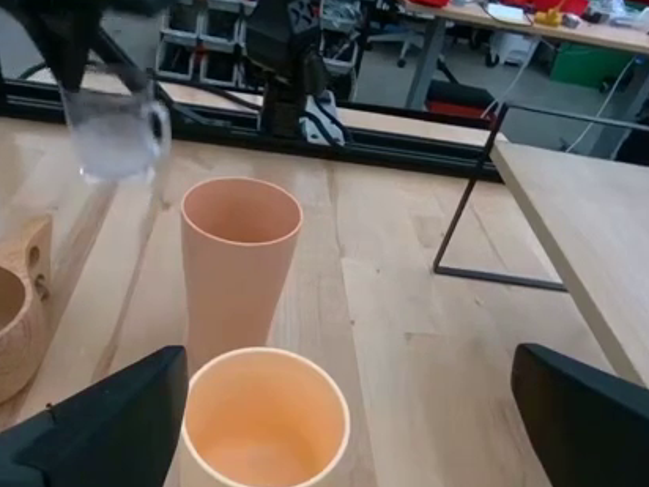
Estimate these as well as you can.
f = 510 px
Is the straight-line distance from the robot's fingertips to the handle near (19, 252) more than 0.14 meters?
yes

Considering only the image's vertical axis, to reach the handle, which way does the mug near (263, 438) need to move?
up

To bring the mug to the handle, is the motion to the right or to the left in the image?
left

